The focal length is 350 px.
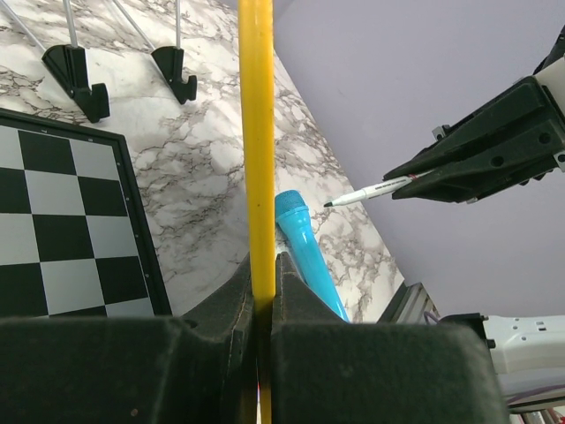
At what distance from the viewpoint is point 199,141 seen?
44.9 cm

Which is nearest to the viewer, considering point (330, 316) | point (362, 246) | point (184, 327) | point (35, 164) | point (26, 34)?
point (184, 327)

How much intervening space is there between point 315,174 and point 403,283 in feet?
1.055

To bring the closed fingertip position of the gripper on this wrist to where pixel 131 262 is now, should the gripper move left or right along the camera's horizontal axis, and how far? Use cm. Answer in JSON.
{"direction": "left", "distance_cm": 11.6}

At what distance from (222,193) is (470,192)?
0.278 m

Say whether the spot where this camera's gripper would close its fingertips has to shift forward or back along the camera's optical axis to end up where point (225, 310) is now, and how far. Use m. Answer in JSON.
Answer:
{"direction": "back", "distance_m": 0.066}

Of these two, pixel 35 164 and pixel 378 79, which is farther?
pixel 378 79

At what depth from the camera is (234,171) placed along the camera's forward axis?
18.85 inches

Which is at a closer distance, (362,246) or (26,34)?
(26,34)

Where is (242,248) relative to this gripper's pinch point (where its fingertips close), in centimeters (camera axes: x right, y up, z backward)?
(-4.5, -2.0, -26.7)

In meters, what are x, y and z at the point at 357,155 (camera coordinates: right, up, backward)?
(0.174, 0.148, -0.835)

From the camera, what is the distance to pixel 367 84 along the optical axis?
2.607 feet

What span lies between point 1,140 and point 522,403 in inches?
37.48

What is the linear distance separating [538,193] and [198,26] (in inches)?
27.98

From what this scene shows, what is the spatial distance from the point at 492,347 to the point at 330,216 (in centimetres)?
31.9

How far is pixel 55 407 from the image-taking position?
0.030 metres

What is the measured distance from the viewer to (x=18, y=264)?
0.708 feet

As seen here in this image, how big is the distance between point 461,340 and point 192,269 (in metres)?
0.332

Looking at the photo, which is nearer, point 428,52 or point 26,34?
point 26,34

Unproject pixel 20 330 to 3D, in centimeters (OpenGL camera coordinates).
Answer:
(-2.6, -1.1, -3.4)

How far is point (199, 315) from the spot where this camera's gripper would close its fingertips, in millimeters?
71

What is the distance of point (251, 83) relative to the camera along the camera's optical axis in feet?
0.224

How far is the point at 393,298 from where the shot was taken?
2.249ft

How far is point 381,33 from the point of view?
0.759 metres

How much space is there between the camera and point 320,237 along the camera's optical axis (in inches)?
22.66

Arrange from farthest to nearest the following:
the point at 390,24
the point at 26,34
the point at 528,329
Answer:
the point at 390,24, the point at 528,329, the point at 26,34

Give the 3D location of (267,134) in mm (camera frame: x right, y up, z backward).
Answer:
(-4, 17, -73)
